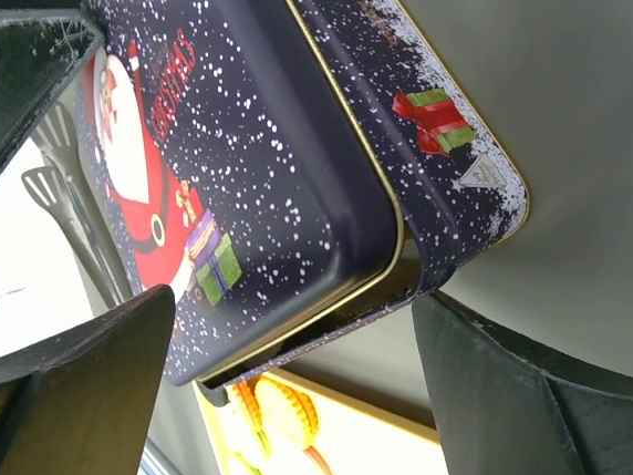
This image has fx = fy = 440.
Need the farther of the lid at pixel column 238, row 131 and the tray at pixel column 392, row 456 from the camera. tray
What's the depth of the spot at column 407, row 190 in this frame? (in metres) A rough figure will do. 0.10
Estimate the camera's range to the spot at column 151, row 171. (in metres) A rough figure will do. 0.15
How far do you reckon the lid at pixel column 238, row 131 is from the tray at pixel column 392, row 456? (in metres) A rough figure will do. 0.17
Guess how far the spot at column 8, row 427 is from the lens. (in metres) A rough figure will do. 0.06
What is the depth value of the spot at column 169, row 298? (in metres) A rough figure will do. 0.14
Camera-to-spot at column 94, row 123 range? (in metres) A rough figure will do. 0.19
